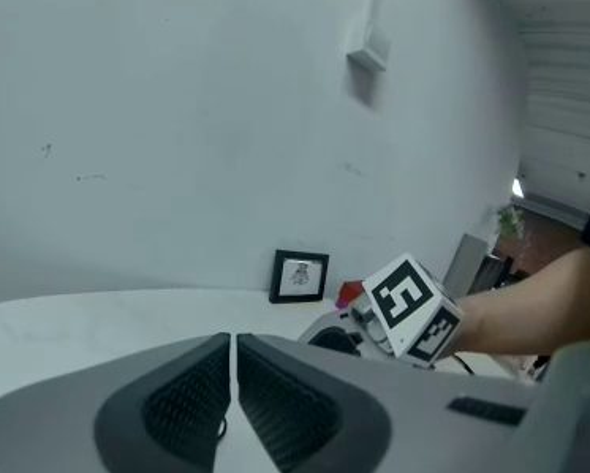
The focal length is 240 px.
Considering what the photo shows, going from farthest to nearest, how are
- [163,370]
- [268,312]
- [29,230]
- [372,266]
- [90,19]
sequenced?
[372,266], [268,312], [29,230], [90,19], [163,370]

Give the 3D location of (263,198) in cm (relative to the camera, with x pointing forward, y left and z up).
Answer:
(45.1, 5.8, 7.3)

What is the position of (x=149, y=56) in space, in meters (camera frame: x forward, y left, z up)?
(0.250, 0.197, 0.270)

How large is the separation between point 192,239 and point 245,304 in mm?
168

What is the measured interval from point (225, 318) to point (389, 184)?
0.54m

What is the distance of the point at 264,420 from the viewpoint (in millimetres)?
86

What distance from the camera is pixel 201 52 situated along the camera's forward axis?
29.2 cm

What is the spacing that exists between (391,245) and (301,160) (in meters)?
0.45

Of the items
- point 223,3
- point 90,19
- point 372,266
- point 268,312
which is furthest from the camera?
point 372,266

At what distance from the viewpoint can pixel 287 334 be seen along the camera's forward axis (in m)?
0.42

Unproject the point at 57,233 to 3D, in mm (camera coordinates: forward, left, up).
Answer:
(256, 367, -1)

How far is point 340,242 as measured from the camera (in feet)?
2.04

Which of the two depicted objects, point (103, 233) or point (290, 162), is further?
point (290, 162)

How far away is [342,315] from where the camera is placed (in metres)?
0.30

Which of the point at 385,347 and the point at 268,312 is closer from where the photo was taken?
the point at 385,347

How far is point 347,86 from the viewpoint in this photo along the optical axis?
18.38 inches

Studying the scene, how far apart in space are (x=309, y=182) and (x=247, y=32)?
30.6cm

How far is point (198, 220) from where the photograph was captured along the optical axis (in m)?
0.39

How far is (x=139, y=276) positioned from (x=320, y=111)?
1.543 ft

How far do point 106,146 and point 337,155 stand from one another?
447 mm

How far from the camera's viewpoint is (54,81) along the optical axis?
7.18 inches

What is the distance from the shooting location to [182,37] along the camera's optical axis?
26.6cm
